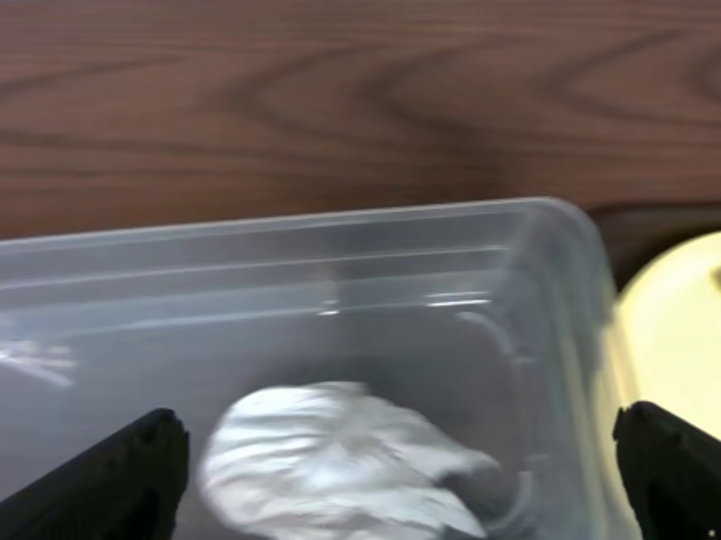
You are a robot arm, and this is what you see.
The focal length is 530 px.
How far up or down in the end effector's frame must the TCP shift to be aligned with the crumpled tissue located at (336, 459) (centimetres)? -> 10.8 cm down
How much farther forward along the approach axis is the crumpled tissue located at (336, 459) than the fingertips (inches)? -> 3.6 in
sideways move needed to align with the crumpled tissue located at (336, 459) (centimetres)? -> 2.5 cm left
